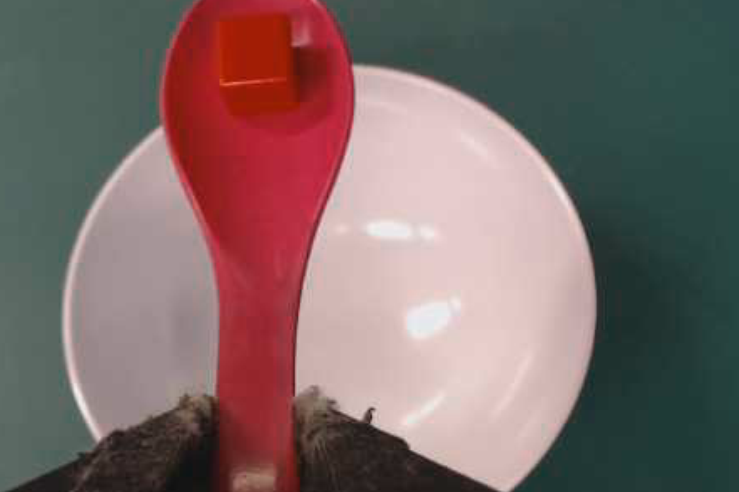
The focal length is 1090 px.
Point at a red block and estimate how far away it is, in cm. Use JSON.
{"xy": [253, 54], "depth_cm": 16.7}
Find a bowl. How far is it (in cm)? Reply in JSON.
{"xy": [475, 288], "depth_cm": 36.1}
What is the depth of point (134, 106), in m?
0.422
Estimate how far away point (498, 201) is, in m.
0.341
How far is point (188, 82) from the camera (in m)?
0.171
